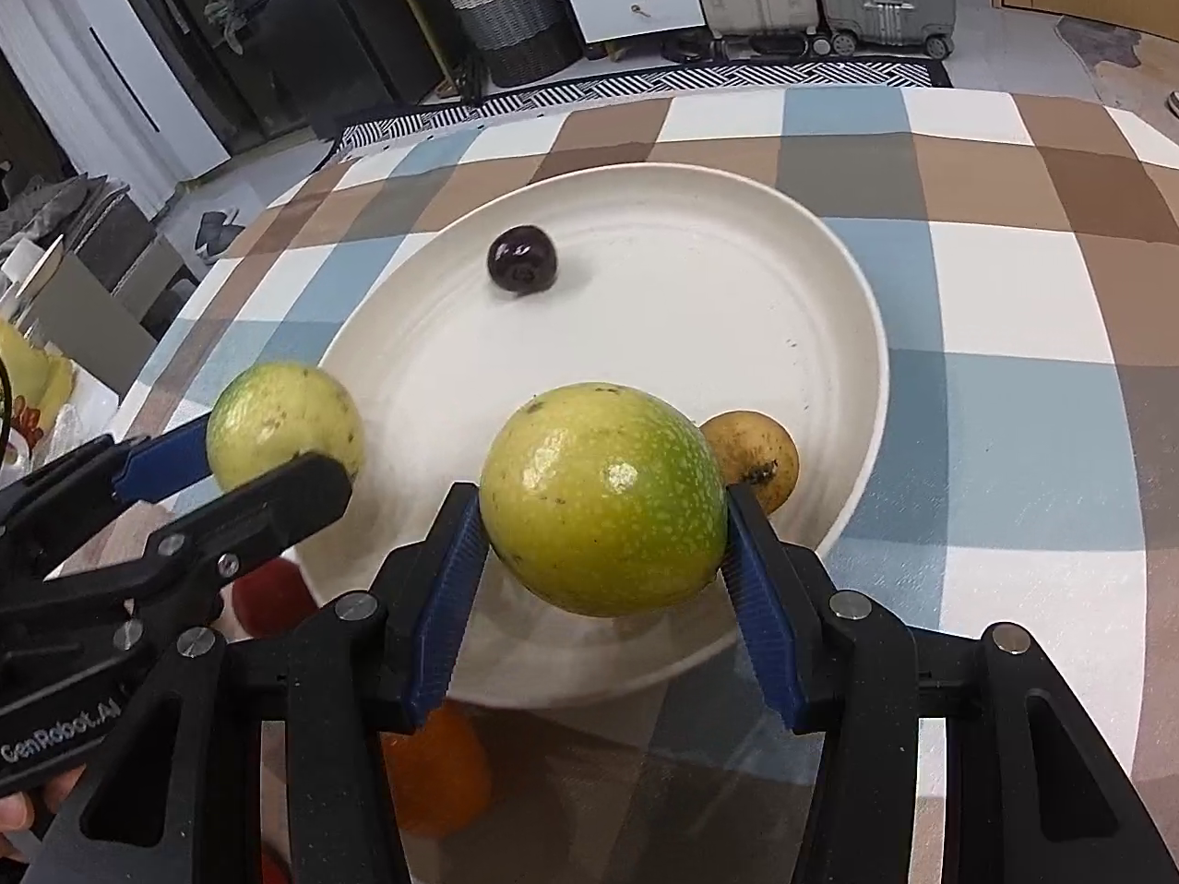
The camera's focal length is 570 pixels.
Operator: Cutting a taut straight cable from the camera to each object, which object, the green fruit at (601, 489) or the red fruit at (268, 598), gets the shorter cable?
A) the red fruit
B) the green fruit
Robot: B
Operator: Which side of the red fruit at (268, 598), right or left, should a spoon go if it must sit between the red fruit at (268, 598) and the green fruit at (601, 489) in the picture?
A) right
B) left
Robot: A
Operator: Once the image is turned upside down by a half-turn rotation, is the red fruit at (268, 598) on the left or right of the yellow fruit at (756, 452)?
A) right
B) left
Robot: A
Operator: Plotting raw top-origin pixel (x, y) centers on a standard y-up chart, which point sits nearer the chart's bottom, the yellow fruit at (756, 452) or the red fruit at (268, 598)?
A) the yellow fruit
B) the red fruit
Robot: A
